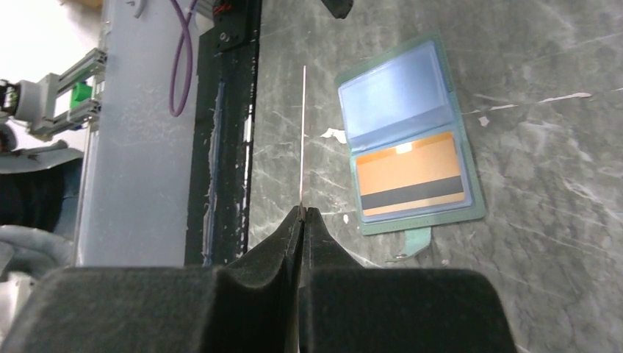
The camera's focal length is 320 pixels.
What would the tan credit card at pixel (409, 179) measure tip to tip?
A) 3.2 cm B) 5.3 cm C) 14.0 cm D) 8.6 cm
D
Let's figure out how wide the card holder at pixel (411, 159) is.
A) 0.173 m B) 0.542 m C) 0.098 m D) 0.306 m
C
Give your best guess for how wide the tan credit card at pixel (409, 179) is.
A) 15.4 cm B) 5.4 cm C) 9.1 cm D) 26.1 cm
B
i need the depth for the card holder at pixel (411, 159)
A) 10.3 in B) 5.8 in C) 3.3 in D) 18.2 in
A
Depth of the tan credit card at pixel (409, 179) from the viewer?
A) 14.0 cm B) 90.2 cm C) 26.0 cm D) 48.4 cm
C
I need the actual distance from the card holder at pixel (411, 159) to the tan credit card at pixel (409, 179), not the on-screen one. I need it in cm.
1.6 cm
